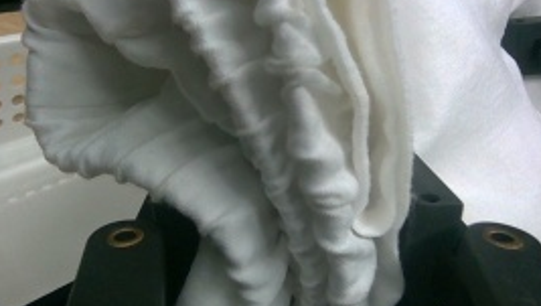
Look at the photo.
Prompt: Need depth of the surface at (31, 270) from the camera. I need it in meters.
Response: 0.246 m.

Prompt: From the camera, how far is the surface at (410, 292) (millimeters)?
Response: 80 mm.

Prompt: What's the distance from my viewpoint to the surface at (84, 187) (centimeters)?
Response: 29.6 cm.

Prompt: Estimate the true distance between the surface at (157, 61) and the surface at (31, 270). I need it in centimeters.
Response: 22.6 cm.

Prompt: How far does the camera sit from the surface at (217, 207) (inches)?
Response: 2.9 in.

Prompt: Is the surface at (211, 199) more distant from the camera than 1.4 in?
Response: Yes.

